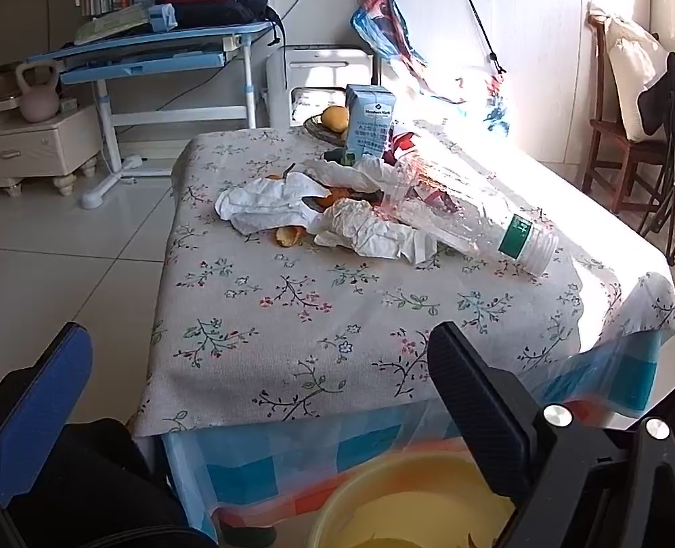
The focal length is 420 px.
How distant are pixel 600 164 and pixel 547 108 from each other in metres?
0.329

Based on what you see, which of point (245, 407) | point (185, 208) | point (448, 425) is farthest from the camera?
point (185, 208)

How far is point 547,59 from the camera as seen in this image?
48.94 inches

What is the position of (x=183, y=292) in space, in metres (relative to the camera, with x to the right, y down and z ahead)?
(-0.120, 0.017, 0.312)

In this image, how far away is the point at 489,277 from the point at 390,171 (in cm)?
13.5

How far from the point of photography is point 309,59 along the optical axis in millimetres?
1244

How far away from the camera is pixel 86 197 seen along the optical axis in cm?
128.6

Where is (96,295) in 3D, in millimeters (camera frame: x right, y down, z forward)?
(-612, 72, 949)

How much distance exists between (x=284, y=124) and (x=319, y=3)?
506 mm

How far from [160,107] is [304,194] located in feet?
4.696

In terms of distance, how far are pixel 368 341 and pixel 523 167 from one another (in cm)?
40.7

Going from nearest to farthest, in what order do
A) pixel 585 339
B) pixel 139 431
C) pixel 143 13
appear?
1. pixel 139 431
2. pixel 585 339
3. pixel 143 13

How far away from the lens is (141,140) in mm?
1572

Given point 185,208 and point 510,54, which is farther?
point 510,54

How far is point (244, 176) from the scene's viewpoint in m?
0.502

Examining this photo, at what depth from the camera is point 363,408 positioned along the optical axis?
0.935 ft

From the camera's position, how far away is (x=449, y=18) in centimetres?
115.8

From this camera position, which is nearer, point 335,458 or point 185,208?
point 335,458

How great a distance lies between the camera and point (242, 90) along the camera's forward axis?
1.460m

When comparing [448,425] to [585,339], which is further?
[448,425]

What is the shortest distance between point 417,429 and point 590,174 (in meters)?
1.538

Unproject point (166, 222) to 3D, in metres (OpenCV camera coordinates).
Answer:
(-0.545, -0.157, 1.253)

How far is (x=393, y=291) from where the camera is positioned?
1.077 ft
